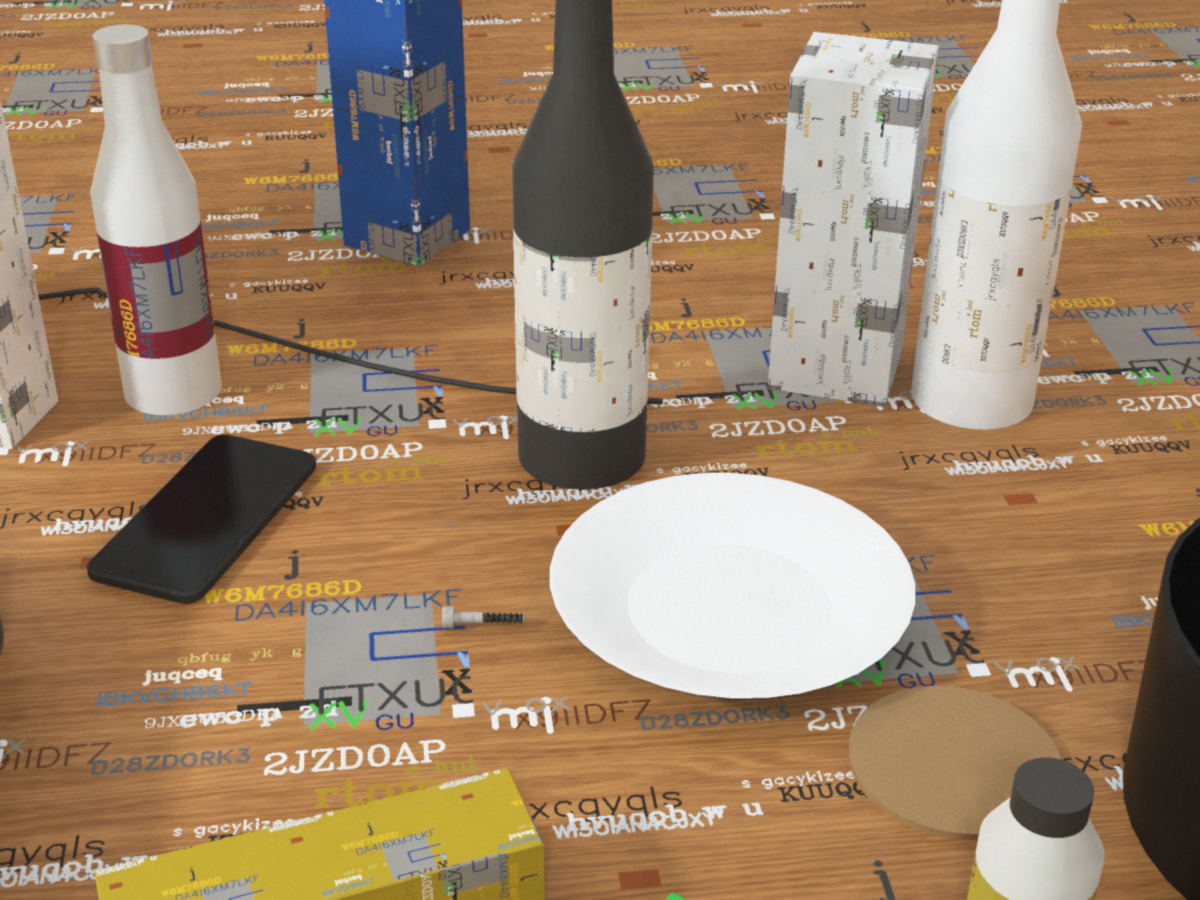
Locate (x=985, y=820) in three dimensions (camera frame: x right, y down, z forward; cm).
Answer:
(15.2, 14.7, 69.0)

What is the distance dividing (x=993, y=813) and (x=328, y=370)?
57.3cm

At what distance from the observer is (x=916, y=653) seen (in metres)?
0.889

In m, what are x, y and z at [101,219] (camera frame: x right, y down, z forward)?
(-0.287, -0.133, 1.005)

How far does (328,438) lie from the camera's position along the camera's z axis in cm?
105.0

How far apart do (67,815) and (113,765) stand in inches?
1.37

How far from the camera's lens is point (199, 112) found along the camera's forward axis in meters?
1.460

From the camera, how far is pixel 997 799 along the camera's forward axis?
0.798 m

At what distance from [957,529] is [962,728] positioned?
0.169 meters

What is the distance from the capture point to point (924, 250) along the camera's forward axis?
1.262 meters

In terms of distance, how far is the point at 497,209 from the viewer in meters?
1.312

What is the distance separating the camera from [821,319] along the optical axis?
106.3 centimetres

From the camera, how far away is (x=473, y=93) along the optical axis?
150.0 cm

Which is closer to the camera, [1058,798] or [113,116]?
[1058,798]

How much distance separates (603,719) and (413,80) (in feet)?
1.662

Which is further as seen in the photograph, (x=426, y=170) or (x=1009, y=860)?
(x=426, y=170)

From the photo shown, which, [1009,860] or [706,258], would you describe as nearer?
[1009,860]

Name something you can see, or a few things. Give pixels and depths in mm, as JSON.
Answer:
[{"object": "coaster", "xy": [942, 756], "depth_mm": 821}, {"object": "box", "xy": [849, 215], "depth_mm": 1021}]
